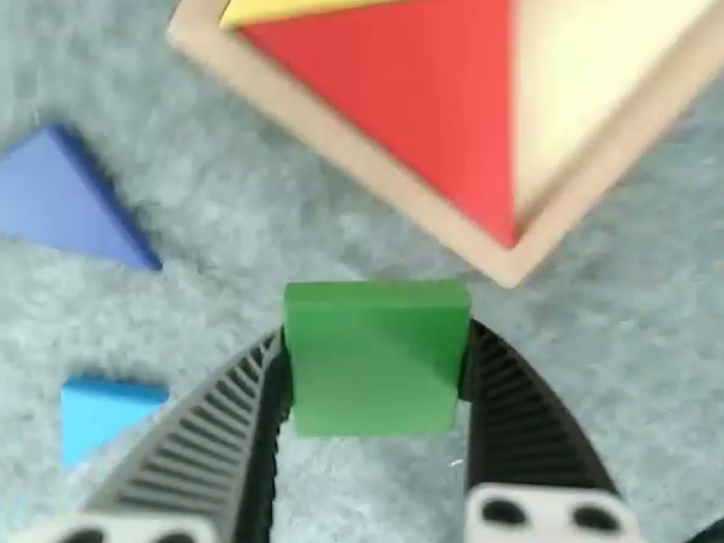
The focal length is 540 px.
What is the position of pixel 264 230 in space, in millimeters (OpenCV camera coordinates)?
(-30, -13, 168)

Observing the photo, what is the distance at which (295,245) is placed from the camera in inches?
6.68

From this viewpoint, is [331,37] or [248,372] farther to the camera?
[331,37]

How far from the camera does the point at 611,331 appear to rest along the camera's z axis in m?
0.182

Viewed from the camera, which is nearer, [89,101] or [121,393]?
[89,101]

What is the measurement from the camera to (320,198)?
164mm

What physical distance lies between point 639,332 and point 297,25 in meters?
0.145

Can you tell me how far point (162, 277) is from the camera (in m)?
0.173

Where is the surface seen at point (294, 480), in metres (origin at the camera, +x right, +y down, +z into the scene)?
(-0.025, 0.078, 0.204)

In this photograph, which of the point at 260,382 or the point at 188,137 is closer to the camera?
the point at 260,382

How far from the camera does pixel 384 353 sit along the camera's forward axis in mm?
120

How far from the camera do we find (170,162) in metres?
0.160

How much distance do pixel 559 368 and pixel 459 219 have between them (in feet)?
0.228

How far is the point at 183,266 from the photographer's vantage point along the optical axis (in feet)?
0.565

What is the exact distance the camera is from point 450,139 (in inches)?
5.83

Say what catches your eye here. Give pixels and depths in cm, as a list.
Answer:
- dark blue triangle (58, 199): 15.4 cm
- square wooden tray (333, 133): 14.8 cm
- red triangle (418, 91): 14.3 cm

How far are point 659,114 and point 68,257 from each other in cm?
17.8
